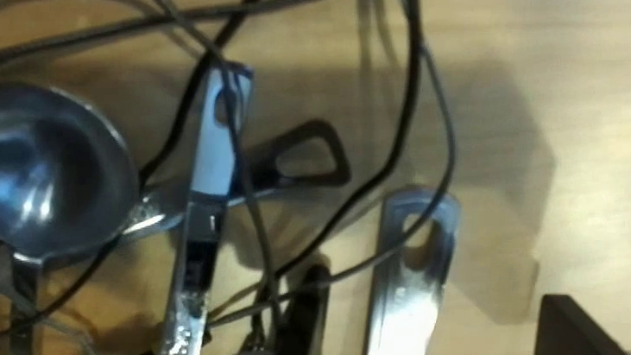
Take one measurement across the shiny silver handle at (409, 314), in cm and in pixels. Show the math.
Actual size ≈ 2.0 cm
Endpoints: (369, 308), (436, 319)
Size in pixels = √((436 - 369)² + (319 - 308)²) = 68 px
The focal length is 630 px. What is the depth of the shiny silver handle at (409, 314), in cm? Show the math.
Depth = focal length × actual size / size in pixels = 630 × 2.0 / 68 = 18.5 cm
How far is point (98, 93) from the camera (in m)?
0.150
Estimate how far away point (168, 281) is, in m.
0.172
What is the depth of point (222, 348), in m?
0.182
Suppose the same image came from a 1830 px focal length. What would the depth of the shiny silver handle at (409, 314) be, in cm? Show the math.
Depth = focal length × actual size / size in pixels = 1830 × 2.0 / 68 = 53.8 cm
